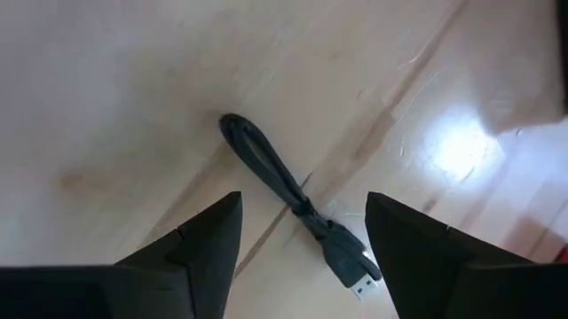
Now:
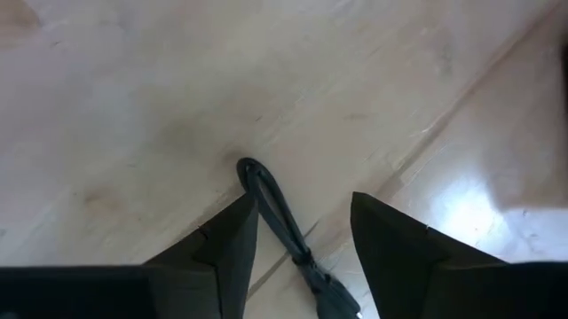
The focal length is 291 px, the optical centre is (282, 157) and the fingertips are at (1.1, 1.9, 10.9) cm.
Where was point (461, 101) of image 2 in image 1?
[448, 24]
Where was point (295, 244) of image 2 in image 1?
[292, 195]
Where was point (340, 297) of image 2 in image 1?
[344, 239]
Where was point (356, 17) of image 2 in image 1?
out of view
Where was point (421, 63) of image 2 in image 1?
out of view
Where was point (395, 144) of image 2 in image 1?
[383, 79]
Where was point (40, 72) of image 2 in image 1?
out of view
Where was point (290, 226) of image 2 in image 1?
[286, 178]
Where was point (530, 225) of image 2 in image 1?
[523, 144]
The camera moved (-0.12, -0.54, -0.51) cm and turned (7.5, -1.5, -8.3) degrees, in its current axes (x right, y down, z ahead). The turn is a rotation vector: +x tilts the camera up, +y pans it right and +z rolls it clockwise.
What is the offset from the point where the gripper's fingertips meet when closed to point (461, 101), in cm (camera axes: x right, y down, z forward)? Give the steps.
Same point in image 1: (448, 24)
Lens distortion: small
Corrected for the turn = (448, 24) rotated by (-7.5, 1.5, 8.3) degrees = (465, 90)
Shift in y = 90 - 101 = -11 px
Pixels from centre = 90 - 157 = -67 px
Depth = (focal length * move down - pixels from centre * move ahead) / shift = (291 * (-0.54) - (-67) * (-0.51)) / (-11) = (-157.14 - 34.17) / (-11) = -191.31 / (-11) = 17.4 cm
Right of the camera ≈ 10.9 cm
Down from the camera ≈ -3.4 cm
Offset = (right, down, depth) - fingertips = (10.9, -3.4, 17.4) - (1.1, 1.9, 10.9) = (9.8, -5.3, 6.5) cm
Would closing now pinch that exact spot? no
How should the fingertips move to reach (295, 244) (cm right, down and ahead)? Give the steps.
Same point in image 1: (292, 195)
Lens distortion: small
Corrected for the turn = (292, 195) rotated by (-7.5, 1.5, 8.3) degrees = (291, 236)
Shift in y = 236 - 244 = -8 px, too small to triangulate
Estimated depth ≈ 13.8 cm
Right of the camera = (x - centre x) * depth / focal length = (295 - 282) * 13.8 / 291 = 0.6 cm
Down from the camera = (y - centre y) * depth / focal length = (244 - 157) * 13.8 / 291 = 4.1 cm
Offset = (right, down, depth) - fingertips = (0.6, 4.1, 13.8) - (1.1, 1.9, 10.9) = (-0.5, 2.2, 2.9) cm
Would closing now pinch that exact spot? no
